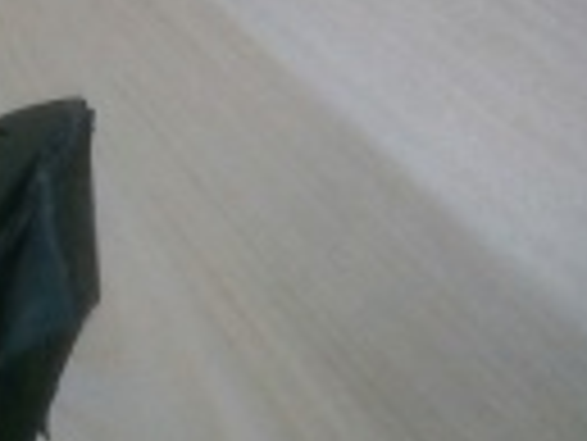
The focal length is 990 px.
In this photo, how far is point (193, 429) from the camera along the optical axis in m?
0.136

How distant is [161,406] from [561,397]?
53mm

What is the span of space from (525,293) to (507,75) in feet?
0.108

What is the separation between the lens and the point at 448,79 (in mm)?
144

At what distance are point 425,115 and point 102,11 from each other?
0.203 ft

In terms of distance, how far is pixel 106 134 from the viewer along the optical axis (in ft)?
0.519

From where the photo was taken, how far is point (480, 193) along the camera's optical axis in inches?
5.37

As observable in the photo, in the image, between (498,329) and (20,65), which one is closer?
(498,329)

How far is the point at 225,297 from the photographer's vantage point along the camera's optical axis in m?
0.141

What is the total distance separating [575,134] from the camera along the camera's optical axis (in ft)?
0.445

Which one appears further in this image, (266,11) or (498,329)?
(266,11)

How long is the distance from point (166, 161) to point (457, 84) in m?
0.046

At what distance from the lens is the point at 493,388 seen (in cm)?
12.6

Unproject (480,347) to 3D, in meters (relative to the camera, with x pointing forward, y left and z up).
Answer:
(0.128, -0.024, -0.016)

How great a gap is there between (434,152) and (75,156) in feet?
0.203

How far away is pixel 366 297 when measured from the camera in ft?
0.444

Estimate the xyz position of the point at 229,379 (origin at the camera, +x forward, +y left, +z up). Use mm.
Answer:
(137, 8, -21)

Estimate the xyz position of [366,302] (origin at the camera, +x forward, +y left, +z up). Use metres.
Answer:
(0.135, -0.010, -0.011)

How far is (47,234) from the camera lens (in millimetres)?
86
